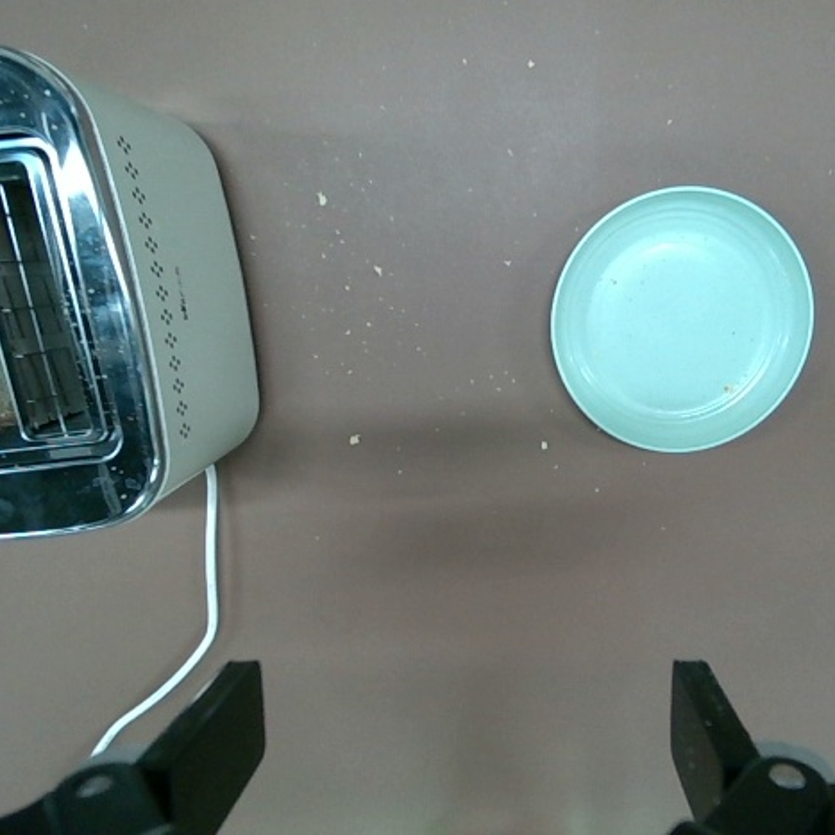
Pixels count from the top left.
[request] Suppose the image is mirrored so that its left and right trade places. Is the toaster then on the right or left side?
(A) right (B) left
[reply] A
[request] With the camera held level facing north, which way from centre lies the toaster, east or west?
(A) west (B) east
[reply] A
